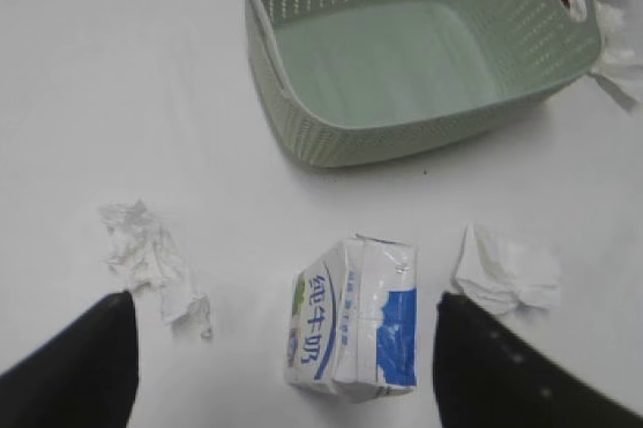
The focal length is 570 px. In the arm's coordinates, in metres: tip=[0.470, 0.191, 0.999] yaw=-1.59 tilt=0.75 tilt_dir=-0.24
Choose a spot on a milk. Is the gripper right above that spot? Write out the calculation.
Milk: pixel (354, 305)
Going straight down, the gripper lands at: (201, 378)
Gap right in the image ≈ 0.059 m
Gap up in the image ≈ 0.029 m
Image right, in the arm's axes = (cos(yaw), sin(yaw)) = (cos(-1.59), sin(-1.59)) = (-0.019, -1.000)
Image up, in the arm's axes = (-sin(yaw), cos(yaw)) = (1.000, -0.019)
Move = gap right · image right + gap up · image up = 0.059 · (-0.019, -1.000) + 0.029 · (1.000, -0.019) = (0.028, -0.060) m
Target = tip + move = (0.470, 0.191) + (0.028, -0.060) = (0.498, 0.131) m
Length of the move = √(0.028² + (-0.060)²) = 0.066 m
Lined up (within 0.02 m)? 0.066 ≥ 0.02, so no
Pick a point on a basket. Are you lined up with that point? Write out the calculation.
Basket: pixel (403, 38)
Going straight down, the gripper lands at: (201, 378)
Gap right in the image ≈ 0.141 m
Gap up in the image ≈ 0.252 m
Image right, in the arm's axes = (cos(yaw), sin(yaw)) = (cos(-1.59), sin(-1.59)) = (-0.019, -1.000)
Image up, in the arm's axes = (-sin(yaw), cos(yaw)) = (1.000, -0.019)
Move = gap right · image right + gap up · image up = 0.141 · (-0.019, -1.000) + 0.252 · (1.000, -0.019) = (0.249, -0.146) m
Target = tip + move = (0.470, 0.191) + (0.249, -0.146) = (0.719, 0.045) m
Length of the move = √(0.249² + (-0.146)²) = 0.289 m
Lined up (within 0.02 m)? 0.289 ≥ 0.02, so no
